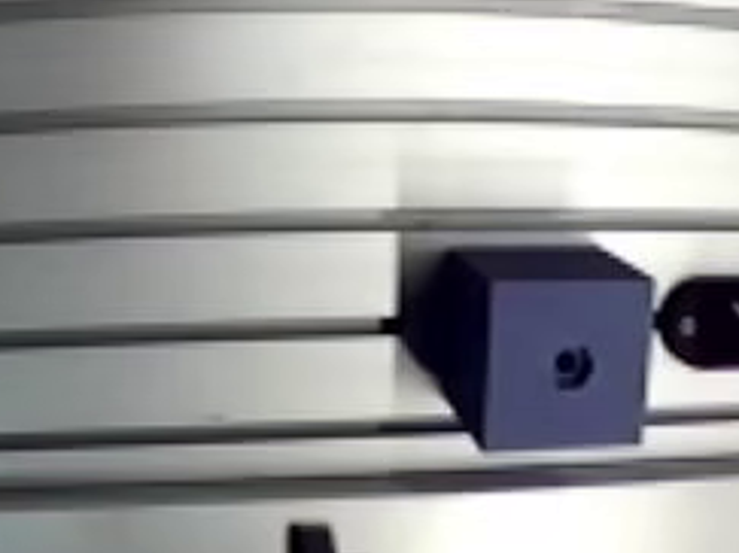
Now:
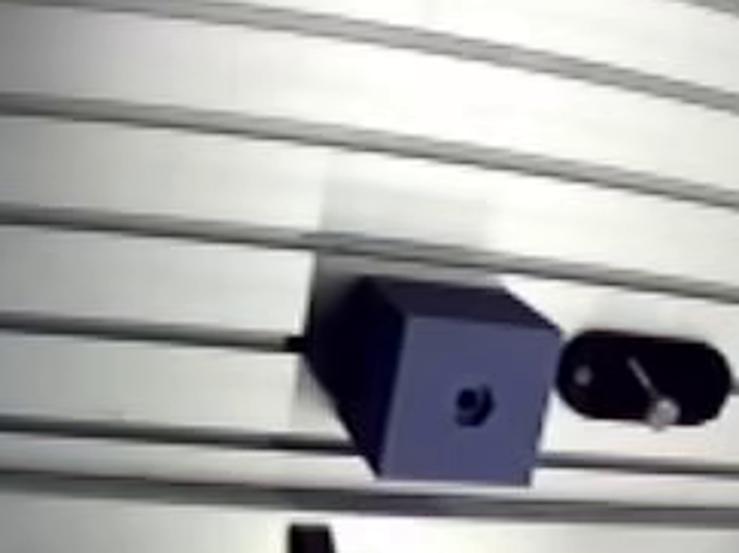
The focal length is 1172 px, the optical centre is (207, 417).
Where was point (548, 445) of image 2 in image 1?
[656, 401]
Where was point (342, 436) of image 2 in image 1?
[447, 413]
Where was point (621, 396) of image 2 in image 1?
[729, 342]
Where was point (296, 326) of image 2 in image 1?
[388, 307]
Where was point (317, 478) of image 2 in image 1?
[426, 460]
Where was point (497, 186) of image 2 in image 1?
[573, 141]
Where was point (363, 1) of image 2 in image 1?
out of view
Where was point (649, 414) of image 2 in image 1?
out of view
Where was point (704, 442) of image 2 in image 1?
out of view
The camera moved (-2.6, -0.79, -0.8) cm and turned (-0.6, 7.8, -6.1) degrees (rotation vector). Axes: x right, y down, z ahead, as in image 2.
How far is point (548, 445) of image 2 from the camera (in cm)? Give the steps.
In image 1: (656, 401)
Lens distortion: too large to triangulate
Estimated depth ≈ 59.0 cm
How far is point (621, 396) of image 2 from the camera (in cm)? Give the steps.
In image 1: (729, 342)
Lens distortion: too large to triangulate
Estimated depth ≈ 55.8 cm
